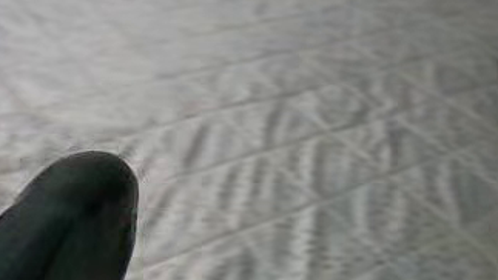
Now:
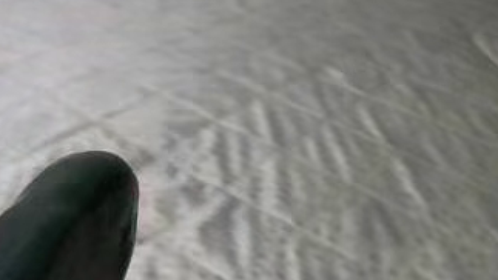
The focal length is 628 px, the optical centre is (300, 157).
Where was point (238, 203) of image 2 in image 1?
hidden
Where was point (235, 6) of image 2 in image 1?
[251, 13]
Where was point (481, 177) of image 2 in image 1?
[404, 253]
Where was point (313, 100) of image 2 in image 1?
[263, 126]
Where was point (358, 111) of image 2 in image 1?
[306, 147]
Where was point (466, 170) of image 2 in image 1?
[390, 240]
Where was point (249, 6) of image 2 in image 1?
[265, 15]
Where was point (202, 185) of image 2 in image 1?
hidden
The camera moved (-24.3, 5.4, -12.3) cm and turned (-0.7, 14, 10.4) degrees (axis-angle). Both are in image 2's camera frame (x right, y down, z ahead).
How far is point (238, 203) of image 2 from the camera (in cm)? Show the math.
Same point in image 1: hidden, so can't triangulate
Estimated depth ≈ 64.0 cm
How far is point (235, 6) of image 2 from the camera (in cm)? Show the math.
Same point in image 1: (251, 13)
Lens distortion: small
Without the rotation = (251, 13) rotated by (0.7, -14, -10.4) degrees = (63, 23)
Parallax in x = 63 - 235 = -172 px
Pixels from centre = 63 - 300 = -237 px
Depth = (focal length × move right - pixels from centre × move ahead) / parallax = (628 × (-24.3) - (-237) × (-12.3)) / (-172) = (-15260.4 - 2915.1) / (-172) = -18175.5 / (-172) = 105.7 cm
